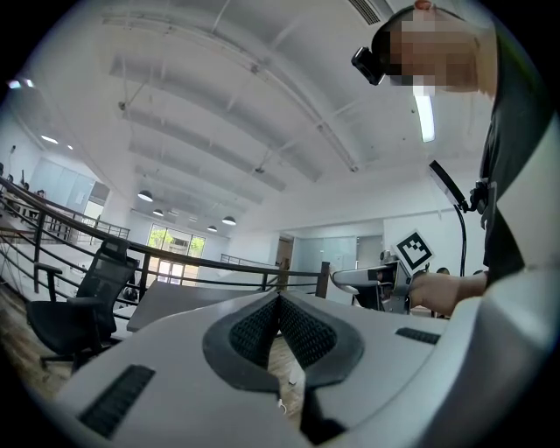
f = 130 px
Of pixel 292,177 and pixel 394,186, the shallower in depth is pixel 394,186.
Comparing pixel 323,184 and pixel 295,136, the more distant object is pixel 323,184.
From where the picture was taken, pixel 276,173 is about 4.3 m away.
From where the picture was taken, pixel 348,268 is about 4.6 m away.
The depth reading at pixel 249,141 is 3.1 m.
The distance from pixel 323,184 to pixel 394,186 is 2.0 m.
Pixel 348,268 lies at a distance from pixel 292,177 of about 4.0 m.
